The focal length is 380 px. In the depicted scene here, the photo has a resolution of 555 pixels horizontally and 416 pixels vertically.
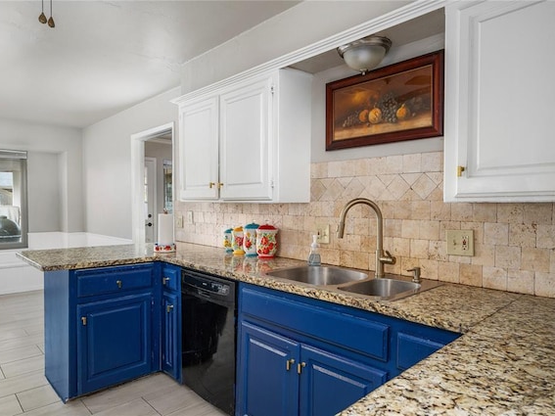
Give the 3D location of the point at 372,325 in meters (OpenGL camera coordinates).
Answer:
(0.36, -0.44, -1.44)

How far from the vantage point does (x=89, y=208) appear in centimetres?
576

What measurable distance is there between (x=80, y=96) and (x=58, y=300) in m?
2.74

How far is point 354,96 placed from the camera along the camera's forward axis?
2.21m

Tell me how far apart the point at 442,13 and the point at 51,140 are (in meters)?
5.74

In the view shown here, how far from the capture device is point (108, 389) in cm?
252

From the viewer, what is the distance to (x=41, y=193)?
229 inches

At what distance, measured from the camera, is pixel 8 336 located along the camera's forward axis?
3591mm

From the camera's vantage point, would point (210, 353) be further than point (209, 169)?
No

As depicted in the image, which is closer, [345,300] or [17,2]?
[345,300]

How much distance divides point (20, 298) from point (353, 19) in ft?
17.4

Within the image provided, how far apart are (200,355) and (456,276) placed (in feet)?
5.01

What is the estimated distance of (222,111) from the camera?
2.65 meters

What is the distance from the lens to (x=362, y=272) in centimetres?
206

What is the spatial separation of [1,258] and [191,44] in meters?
4.36

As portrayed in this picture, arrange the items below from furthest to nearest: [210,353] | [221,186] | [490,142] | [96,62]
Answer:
[96,62] > [221,186] > [210,353] > [490,142]

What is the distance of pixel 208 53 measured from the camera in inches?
127

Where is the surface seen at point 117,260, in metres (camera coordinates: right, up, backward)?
(-1.03, -0.34, -2.44)

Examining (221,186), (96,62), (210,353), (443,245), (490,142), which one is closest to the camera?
(490,142)

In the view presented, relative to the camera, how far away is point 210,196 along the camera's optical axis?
2.80 m

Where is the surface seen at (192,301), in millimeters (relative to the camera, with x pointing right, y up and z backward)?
(-533, -588, -2381)

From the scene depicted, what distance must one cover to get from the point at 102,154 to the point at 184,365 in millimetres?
3914

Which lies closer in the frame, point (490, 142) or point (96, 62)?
point (490, 142)
